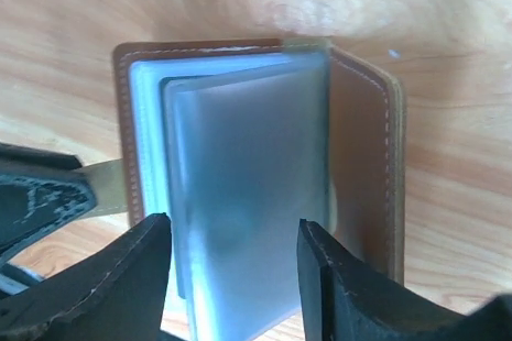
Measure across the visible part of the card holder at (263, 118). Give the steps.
True size ≈ 9.5 cm
Edges: (126, 204), (403, 197)
Size in pixels = √((403 − 126)² + (204 − 197)²) = 277 px
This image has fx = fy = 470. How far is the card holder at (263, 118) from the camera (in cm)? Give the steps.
Distance = focal length × true size ÷ size in pixels = 470 × 9.5 ÷ 277 = 16.1 cm
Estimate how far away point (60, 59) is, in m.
0.22
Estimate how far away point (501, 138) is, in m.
0.15
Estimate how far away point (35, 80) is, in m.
0.23
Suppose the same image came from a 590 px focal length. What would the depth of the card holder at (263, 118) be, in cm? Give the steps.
Distance = focal length × true size ÷ size in pixels = 590 × 9.5 ÷ 277 = 20.2 cm
